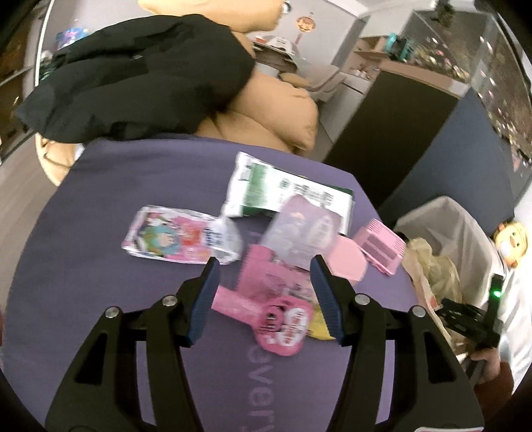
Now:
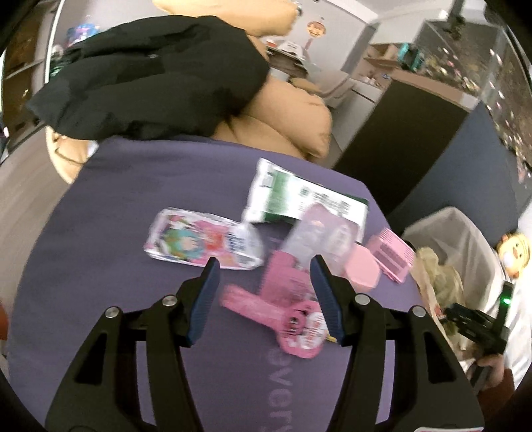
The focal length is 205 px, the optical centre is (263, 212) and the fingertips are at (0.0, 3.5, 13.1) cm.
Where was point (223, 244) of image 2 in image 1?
[201, 239]
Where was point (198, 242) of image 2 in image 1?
[175, 238]
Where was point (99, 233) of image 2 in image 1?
[83, 233]
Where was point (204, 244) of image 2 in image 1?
[181, 240]
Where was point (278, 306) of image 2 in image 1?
[255, 302]
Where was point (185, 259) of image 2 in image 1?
[161, 256]
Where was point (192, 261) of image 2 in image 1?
[168, 257]
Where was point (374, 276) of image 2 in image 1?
[361, 269]
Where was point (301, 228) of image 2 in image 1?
[280, 221]
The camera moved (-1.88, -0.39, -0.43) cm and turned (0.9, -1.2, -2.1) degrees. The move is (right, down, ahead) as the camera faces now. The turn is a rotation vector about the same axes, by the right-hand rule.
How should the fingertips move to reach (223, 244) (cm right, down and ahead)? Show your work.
Match in image 1: (201, 239)
Lens distortion: too large to triangulate
Depth by eye: about 19.6 cm
Right of the camera = (x - centre x) * depth / focal length = (223 - 263) * 19.6 / 205 = -3.8 cm
Down from the camera = (y - centre y) * depth / focal length = (244 - 212) * 19.6 / 205 = 3.1 cm
Offset = (right, down, depth) - fingertips = (-3.8, 3.1, 19.6) - (0.0, 3.5, 13.1) = (-3.8, -0.4, 6.5) cm
Between the fingers? no
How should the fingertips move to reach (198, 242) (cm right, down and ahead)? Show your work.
Match in image 1: (175, 238)
Lens distortion: too large to triangulate
Depth by eye: about 18.6 cm
Right of the camera: about -6.2 cm
Down from the camera: about 2.8 cm
Offset = (right, down, depth) - fingertips = (-6.2, 2.8, 18.6) - (0.0, 3.5, 13.1) = (-6.2, -0.7, 5.5) cm
Between the fingers? no
